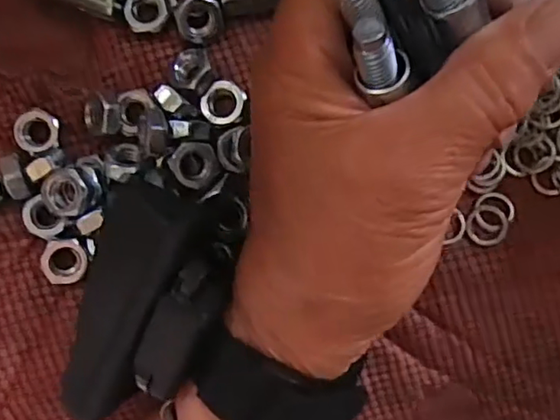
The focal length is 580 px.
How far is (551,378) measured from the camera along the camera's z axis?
0.722 ft

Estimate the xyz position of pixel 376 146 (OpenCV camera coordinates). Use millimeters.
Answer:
(23, -15, 138)

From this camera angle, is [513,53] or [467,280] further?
[467,280]

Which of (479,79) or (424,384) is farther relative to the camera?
(424,384)

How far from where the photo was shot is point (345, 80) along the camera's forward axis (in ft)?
0.462

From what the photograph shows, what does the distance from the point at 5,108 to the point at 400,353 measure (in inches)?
6.85

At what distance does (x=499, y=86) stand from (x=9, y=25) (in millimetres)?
179

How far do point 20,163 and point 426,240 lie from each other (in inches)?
5.62

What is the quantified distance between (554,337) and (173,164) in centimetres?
15.0

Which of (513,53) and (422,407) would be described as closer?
(513,53)

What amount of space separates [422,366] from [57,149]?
15.9cm

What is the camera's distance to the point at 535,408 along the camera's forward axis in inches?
9.14

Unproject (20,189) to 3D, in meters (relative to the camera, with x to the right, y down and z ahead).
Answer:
(-0.092, -0.007, 0.205)

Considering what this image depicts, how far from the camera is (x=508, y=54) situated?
0.133 meters

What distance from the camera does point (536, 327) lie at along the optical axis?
0.210m

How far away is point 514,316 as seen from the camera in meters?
0.210

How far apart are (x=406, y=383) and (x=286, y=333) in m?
0.086

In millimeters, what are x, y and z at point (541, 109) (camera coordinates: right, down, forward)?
(93, -36, 208)

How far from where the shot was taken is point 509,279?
20.8cm

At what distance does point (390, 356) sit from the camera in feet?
0.722

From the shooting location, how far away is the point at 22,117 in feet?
0.698
